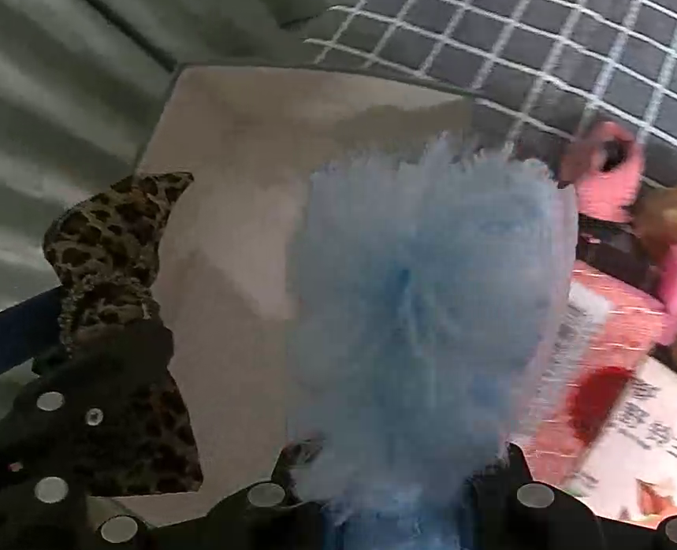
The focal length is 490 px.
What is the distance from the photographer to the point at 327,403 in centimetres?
9.7

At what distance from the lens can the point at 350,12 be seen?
37.5cm

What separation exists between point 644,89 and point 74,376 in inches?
14.80

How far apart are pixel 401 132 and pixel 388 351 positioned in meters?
0.241

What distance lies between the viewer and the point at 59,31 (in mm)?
601

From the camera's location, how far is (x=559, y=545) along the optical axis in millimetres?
61

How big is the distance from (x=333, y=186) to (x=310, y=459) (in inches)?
2.23

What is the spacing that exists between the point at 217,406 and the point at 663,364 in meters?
0.299

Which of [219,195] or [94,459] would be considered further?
[219,195]

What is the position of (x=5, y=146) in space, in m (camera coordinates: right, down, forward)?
(-0.545, -0.203, 0.631)

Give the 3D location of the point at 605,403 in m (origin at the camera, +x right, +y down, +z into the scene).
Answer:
(0.089, 0.044, 0.142)

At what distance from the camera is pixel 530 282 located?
0.088 meters

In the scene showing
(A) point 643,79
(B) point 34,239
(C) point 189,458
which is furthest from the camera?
(B) point 34,239

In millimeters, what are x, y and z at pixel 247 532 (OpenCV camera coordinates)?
(-16, 43, 73)

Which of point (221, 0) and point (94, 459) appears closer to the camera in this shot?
point (94, 459)

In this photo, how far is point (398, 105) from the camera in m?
0.271

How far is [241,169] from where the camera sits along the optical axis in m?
0.375

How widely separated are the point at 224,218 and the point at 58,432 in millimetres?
291

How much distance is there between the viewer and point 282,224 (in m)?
0.353

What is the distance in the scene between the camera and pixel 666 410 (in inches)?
7.86

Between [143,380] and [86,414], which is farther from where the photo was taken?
[143,380]

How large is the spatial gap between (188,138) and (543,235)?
0.296 meters

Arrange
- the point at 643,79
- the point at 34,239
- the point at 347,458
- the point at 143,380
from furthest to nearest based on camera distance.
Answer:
the point at 34,239
the point at 643,79
the point at 143,380
the point at 347,458
